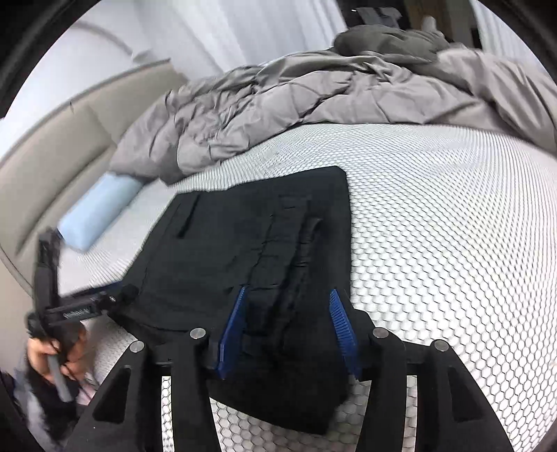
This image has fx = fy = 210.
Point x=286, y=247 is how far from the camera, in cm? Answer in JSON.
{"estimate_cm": 20.5}
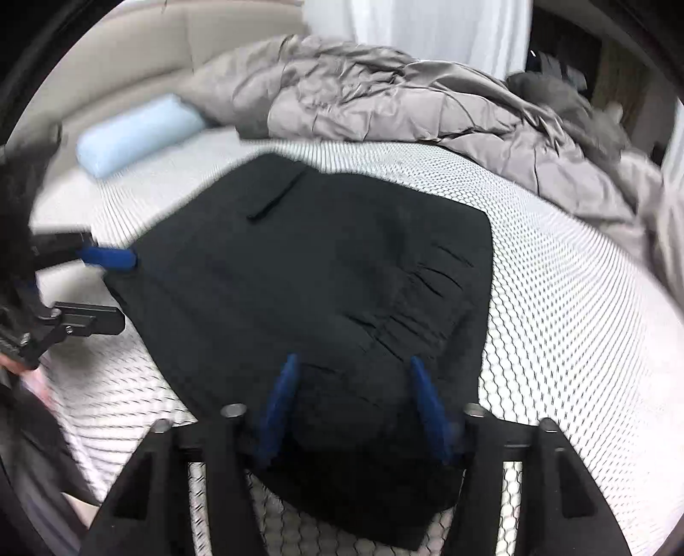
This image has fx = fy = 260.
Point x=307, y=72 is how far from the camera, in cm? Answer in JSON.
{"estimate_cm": 54.2}
